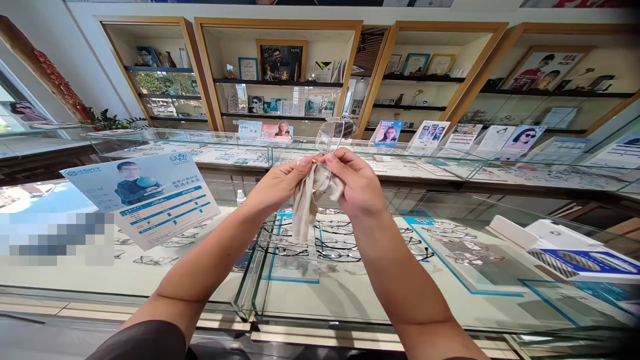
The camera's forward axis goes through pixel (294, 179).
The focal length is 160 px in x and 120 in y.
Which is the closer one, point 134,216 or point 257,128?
point 134,216

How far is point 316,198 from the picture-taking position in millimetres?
244

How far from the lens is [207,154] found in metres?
1.74

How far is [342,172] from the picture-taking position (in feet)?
0.64

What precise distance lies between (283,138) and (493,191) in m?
2.40

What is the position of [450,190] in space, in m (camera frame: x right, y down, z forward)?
(1.619, 0.153, 1.610)

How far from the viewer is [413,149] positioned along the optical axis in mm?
1710

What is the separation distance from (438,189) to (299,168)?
6.612 ft

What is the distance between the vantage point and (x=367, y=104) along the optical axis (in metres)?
1.92

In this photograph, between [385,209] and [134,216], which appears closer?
[385,209]

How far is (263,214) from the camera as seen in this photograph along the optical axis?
0.23m

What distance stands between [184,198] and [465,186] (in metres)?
2.40

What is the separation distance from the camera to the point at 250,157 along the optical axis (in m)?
1.66

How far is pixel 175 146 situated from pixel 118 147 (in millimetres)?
938

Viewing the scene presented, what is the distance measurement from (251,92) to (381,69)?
63.69 inches

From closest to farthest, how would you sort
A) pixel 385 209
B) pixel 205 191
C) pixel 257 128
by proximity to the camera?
pixel 385 209
pixel 205 191
pixel 257 128

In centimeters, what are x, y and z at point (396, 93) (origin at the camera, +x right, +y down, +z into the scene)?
(135.3, -151.8, 205.3)

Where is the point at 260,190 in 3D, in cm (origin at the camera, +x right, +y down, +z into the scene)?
(-4.8, 2.0, 22.1)

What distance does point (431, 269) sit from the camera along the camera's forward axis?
58.4cm

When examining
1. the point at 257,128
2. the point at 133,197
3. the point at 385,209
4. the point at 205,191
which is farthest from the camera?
the point at 257,128

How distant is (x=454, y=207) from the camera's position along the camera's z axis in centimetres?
183.2

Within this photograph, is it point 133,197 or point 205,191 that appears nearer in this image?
point 133,197

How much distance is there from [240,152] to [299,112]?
1154 mm
